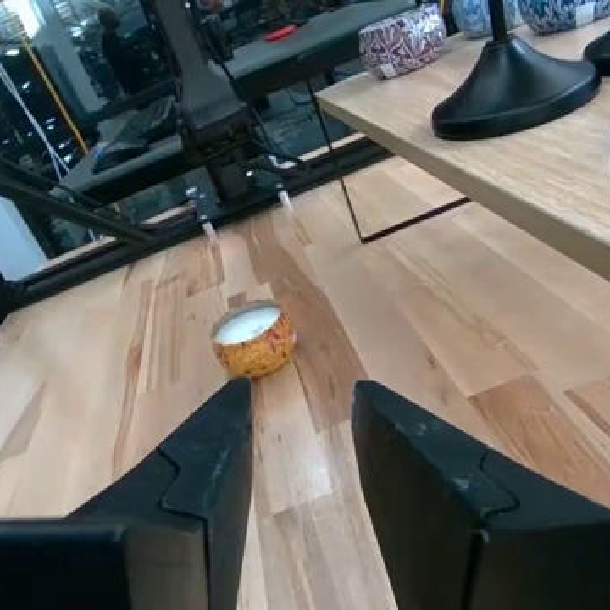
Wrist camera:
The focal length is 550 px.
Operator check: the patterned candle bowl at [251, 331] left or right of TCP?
left
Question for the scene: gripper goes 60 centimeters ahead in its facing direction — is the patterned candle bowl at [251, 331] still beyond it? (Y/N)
N
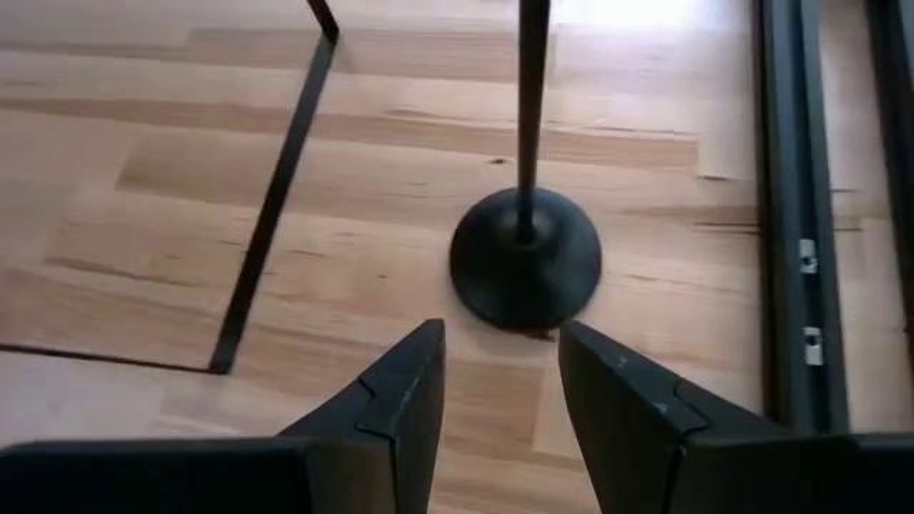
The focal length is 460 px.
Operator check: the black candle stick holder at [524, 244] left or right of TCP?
right
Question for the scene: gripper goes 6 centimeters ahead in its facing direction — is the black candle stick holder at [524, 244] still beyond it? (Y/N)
Y
